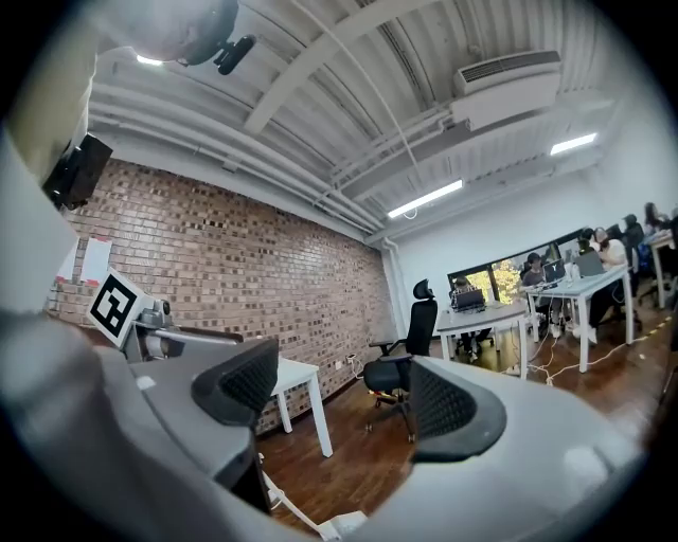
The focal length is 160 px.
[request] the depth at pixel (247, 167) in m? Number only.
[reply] 1.30
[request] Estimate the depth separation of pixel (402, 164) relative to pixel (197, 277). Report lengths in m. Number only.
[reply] 0.86
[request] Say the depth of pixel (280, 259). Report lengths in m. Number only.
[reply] 1.66
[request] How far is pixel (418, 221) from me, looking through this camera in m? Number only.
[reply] 2.82
